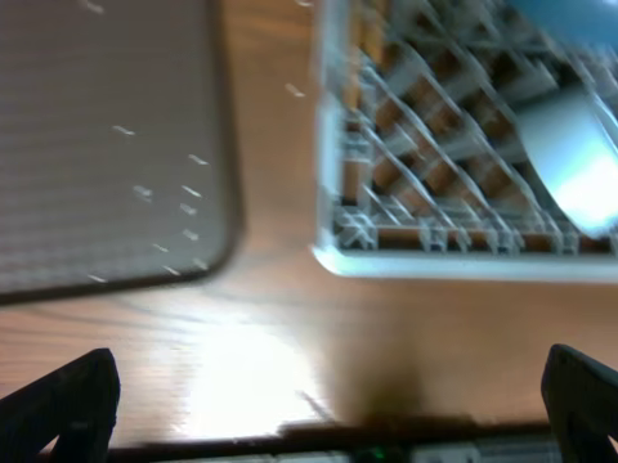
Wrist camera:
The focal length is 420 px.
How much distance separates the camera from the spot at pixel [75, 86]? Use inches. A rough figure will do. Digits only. 15
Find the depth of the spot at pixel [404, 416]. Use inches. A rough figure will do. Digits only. 16
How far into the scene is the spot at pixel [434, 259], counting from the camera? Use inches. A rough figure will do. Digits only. 15
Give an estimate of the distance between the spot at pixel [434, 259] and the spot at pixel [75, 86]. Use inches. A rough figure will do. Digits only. 14
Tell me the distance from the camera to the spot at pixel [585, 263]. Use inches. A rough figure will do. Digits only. 15
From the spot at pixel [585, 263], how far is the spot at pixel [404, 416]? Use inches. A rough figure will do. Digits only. 9
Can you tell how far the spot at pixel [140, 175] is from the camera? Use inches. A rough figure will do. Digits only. 15
